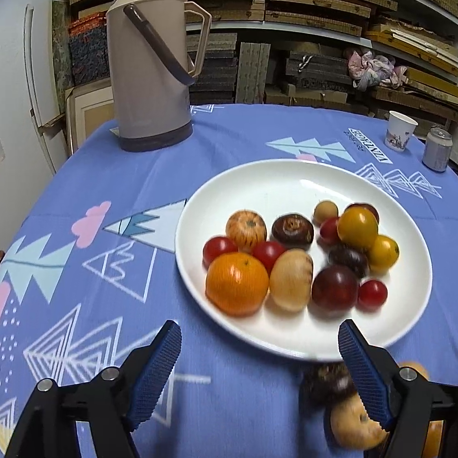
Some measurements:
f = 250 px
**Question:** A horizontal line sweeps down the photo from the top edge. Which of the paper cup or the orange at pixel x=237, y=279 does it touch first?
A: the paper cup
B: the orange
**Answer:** A

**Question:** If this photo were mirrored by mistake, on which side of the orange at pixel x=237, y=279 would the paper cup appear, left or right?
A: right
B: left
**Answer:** B

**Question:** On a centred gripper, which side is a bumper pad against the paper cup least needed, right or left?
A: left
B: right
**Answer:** A

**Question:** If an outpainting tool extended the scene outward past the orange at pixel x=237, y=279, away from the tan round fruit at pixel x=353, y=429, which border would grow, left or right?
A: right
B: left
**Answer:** B

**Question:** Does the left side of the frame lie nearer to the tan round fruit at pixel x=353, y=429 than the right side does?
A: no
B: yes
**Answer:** A

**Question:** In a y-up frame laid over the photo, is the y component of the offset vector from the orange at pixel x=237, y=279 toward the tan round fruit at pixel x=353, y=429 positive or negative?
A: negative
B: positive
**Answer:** A

